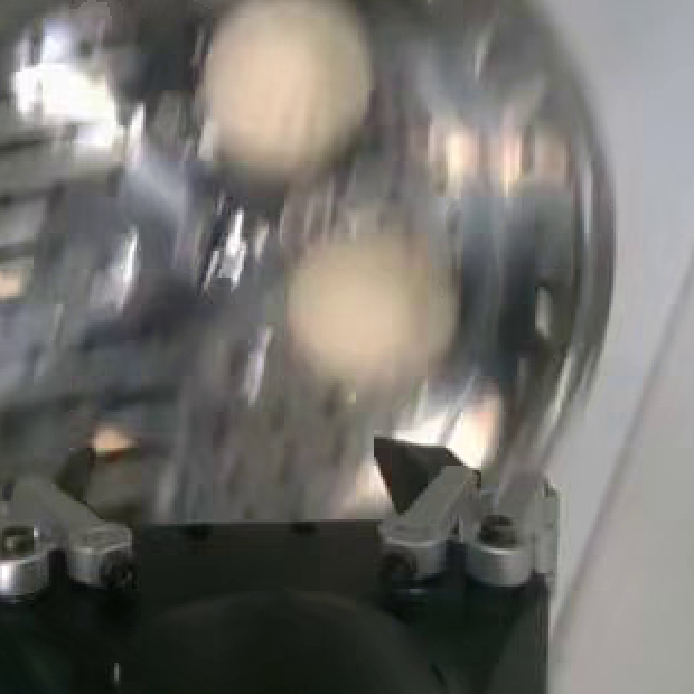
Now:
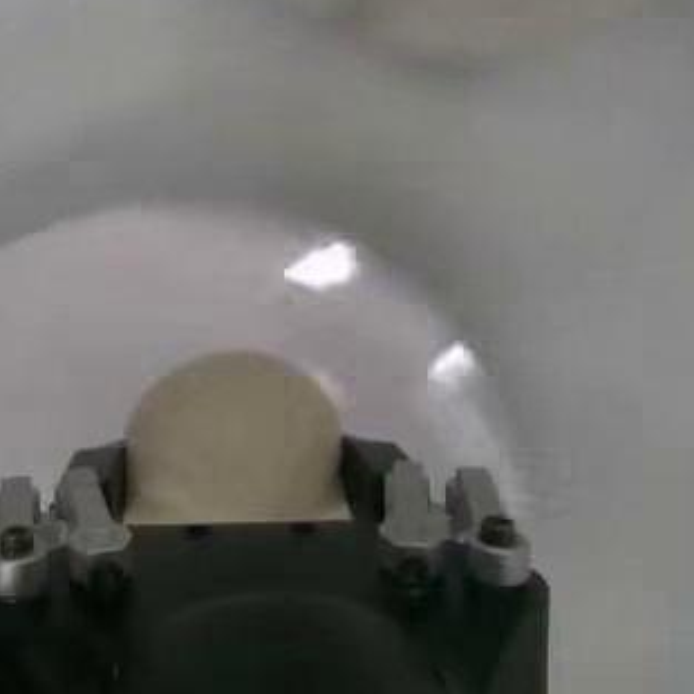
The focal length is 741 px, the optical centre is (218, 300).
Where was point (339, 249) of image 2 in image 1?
hidden
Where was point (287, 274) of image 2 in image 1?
out of view
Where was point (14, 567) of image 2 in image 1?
on the gripper
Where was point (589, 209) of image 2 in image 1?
hidden
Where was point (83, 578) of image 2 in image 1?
on the gripper
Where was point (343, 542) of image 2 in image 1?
on the gripper
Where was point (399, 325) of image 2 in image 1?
out of view
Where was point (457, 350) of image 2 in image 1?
out of view
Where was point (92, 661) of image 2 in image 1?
on the gripper
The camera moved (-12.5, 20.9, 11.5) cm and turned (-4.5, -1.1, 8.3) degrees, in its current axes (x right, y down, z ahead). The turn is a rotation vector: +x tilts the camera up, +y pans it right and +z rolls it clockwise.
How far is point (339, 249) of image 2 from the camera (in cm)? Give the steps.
Match in image 1: hidden, so can't triangulate
Depth by eye ≈ 32.5 cm
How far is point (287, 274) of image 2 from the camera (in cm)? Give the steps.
Match in image 1: out of view, so can't triangulate
Depth by eye ≈ 32.8 cm
